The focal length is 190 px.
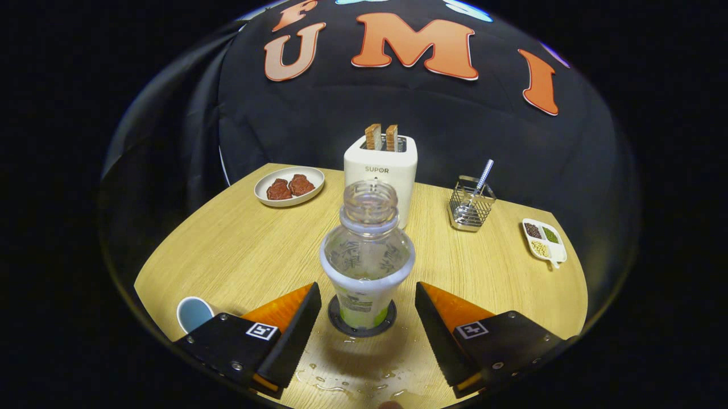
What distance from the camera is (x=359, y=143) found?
1.092ft

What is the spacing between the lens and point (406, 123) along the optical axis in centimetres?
46.0

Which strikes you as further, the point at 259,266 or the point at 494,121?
the point at 494,121

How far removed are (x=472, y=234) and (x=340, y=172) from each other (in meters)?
0.43

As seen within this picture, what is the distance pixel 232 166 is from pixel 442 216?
1065mm

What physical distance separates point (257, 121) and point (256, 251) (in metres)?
0.68

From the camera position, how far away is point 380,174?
268 millimetres

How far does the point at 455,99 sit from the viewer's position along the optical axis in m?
0.37

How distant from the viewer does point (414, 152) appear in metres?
0.30

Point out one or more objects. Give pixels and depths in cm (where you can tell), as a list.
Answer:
- wooden table (239, 250): 29.0 cm
- utensil (464, 208): 35.3 cm
- small divided dish (545, 240)
- clear uncapped plastic bottle (367, 255)
- white toaster (380, 164): 26.2 cm
- light blue cup (193, 312)

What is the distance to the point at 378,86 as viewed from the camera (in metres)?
0.41

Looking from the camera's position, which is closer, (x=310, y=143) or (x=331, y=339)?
(x=331, y=339)

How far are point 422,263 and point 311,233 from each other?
0.21 metres

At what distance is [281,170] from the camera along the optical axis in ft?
1.68

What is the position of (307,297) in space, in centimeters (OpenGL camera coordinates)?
(-4.3, -6.9, -11.4)

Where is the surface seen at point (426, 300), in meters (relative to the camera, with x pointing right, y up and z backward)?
(0.041, -0.072, -0.114)

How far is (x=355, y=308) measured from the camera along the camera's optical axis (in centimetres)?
13.5

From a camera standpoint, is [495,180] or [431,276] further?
[495,180]
